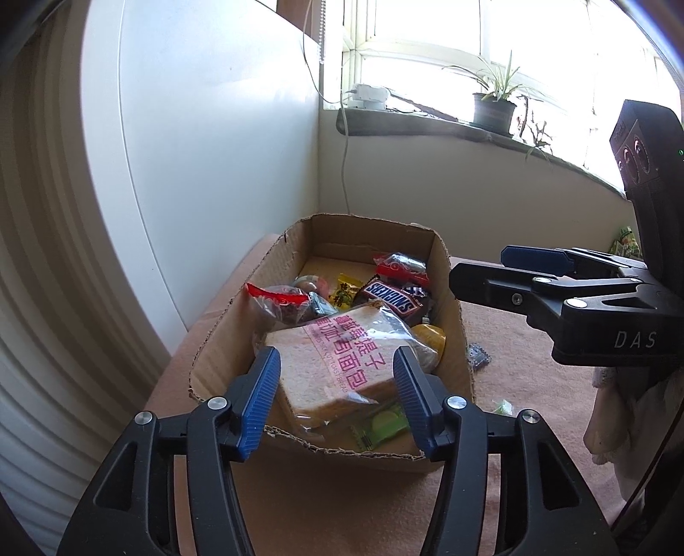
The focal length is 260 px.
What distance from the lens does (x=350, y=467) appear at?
0.15 m

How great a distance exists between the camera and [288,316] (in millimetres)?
211

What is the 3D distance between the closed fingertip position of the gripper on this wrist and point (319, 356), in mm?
46

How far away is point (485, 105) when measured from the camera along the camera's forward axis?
1.755ft

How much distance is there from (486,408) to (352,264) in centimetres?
22.9

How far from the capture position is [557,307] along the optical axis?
2.52 inches

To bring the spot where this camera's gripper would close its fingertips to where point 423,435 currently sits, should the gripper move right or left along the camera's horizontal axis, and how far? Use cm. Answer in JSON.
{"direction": "right", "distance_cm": 2.8}

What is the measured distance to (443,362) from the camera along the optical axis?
7.40 inches

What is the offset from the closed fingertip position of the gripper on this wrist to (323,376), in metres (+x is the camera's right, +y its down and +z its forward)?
(-0.008, 0.024, 0.033)

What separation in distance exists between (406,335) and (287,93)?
0.47m

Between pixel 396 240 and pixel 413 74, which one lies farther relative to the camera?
pixel 413 74

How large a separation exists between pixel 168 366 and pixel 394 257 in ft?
0.81

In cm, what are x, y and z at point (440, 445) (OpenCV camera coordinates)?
(3.0, 4.7, 6.2)

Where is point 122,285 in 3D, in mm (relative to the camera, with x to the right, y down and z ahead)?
(-167, 1, 156)

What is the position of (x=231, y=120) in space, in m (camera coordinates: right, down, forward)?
(-0.128, -0.200, 0.258)

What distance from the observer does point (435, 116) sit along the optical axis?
86.2 cm

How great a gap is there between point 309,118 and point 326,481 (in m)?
0.67

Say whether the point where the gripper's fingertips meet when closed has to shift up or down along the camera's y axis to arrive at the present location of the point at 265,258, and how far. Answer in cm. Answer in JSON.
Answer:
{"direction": "up", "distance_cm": 5.9}

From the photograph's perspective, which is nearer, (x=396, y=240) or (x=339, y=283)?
(x=339, y=283)

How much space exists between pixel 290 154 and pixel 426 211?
0.43m

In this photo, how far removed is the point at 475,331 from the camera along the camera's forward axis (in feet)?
0.83

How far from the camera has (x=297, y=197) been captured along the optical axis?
1.879 feet

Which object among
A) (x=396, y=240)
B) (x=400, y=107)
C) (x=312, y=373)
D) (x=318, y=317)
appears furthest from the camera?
(x=400, y=107)

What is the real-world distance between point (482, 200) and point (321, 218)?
0.59 meters

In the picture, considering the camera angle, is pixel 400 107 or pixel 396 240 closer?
pixel 396 240

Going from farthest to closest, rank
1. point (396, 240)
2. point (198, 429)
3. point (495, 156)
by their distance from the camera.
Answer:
point (495, 156), point (396, 240), point (198, 429)

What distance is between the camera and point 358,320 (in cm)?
20.3
